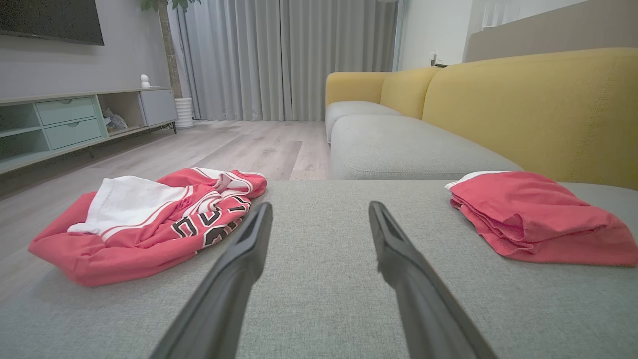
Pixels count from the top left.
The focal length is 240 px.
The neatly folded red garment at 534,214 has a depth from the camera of 27.2 cm.
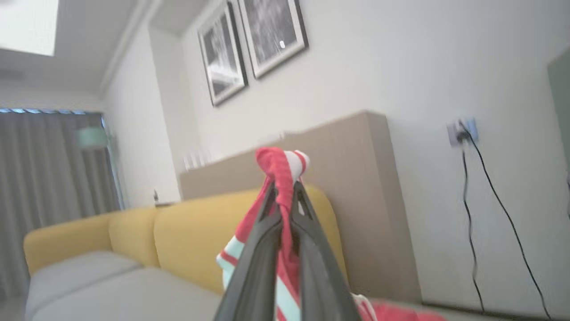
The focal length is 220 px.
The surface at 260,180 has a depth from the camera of 113.9 cm.
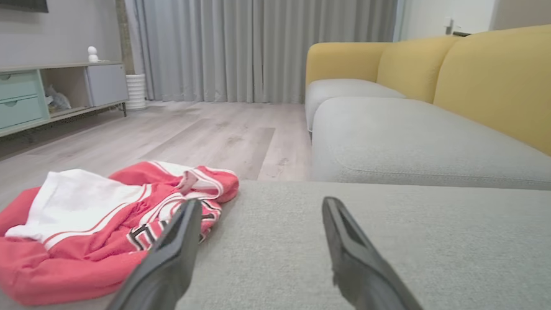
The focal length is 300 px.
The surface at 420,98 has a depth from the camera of 176.3 cm.
